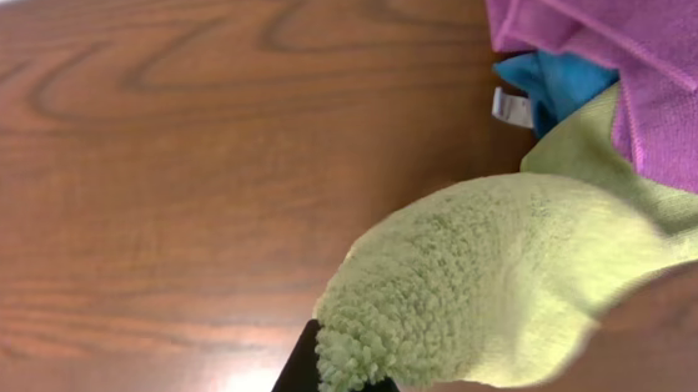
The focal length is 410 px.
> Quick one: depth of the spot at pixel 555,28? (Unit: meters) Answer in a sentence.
From the viewpoint of this photo, the spot at pixel 555,28 is 0.26 meters away.
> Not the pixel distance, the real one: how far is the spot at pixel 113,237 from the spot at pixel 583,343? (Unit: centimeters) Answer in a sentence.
Measured point to point, the spot at pixel 113,237 and the spot at pixel 583,343 are 40 centimeters apart.
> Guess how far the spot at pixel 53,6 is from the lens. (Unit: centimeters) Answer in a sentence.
The camera is separated from the spot at pixel 53,6 by 38 centimeters.
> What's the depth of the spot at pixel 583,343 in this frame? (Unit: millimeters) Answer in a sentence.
The spot at pixel 583,343 appears at a camera distance of 298 millimeters.
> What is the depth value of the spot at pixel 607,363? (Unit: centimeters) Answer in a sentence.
The spot at pixel 607,363 has a depth from the camera of 29 centimeters.
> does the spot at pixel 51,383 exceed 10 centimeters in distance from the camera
Yep
